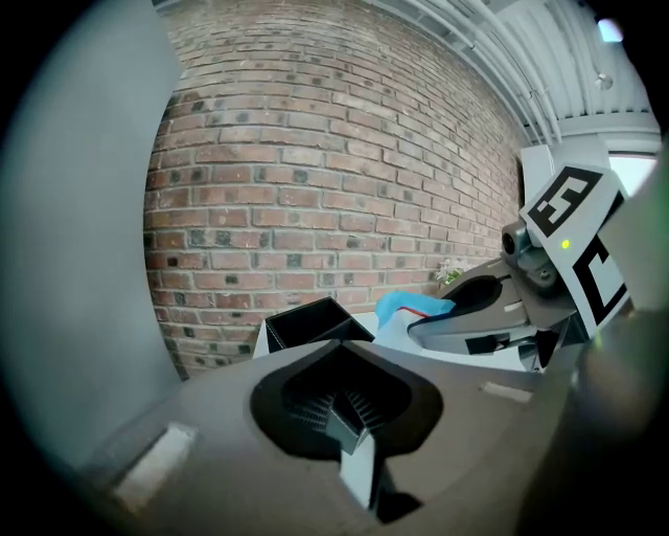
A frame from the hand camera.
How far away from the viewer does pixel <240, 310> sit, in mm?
Depth: 410 millimetres.
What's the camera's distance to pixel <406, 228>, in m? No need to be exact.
I'd say 0.51 metres.
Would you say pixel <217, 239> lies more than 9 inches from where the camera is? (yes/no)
Yes
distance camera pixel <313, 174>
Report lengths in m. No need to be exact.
I'd say 0.39 metres.
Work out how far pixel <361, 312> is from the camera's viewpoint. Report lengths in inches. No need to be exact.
I'd say 21 inches.
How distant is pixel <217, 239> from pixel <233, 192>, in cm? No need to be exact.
That's roughly 13 centimetres.
